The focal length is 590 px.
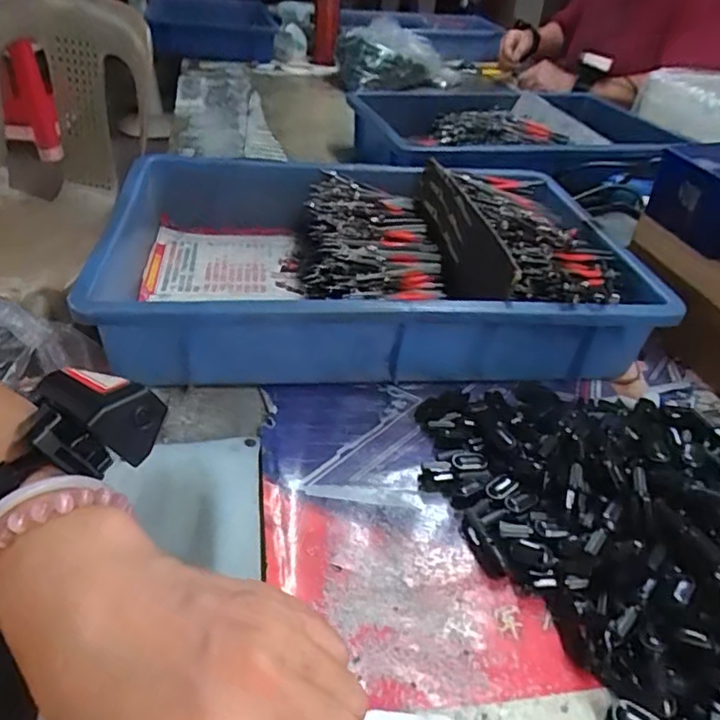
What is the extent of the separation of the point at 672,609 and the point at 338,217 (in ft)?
1.34

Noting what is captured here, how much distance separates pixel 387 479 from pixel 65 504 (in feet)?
0.67

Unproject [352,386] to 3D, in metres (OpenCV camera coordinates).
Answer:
(-0.006, 0.020, 0.448)

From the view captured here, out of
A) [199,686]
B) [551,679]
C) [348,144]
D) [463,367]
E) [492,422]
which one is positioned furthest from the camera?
[348,144]

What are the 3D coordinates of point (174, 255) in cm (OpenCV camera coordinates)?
(-18.7, -10.6, 59.3)

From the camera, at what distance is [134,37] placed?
113.4 cm

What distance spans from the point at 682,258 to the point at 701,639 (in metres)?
0.32

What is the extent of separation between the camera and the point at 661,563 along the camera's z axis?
30.4 centimetres

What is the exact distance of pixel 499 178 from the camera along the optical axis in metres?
0.64

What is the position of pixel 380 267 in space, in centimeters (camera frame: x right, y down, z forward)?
(1.7, -7.6, 48.2)

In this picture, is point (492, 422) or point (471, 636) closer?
point (471, 636)

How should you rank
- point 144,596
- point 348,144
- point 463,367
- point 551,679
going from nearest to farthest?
1. point 144,596
2. point 551,679
3. point 463,367
4. point 348,144

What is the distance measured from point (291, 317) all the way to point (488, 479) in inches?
6.58

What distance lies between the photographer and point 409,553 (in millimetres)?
337

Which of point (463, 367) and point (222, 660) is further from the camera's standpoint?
point (463, 367)

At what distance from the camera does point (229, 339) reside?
0.40 meters

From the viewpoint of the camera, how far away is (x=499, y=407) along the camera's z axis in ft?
1.39

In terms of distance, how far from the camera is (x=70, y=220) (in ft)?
4.20

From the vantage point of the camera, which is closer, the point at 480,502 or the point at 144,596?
the point at 144,596

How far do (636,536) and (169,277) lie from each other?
1.438 feet

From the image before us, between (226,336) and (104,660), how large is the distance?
242mm

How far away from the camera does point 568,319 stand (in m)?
0.42

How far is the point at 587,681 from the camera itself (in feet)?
0.94
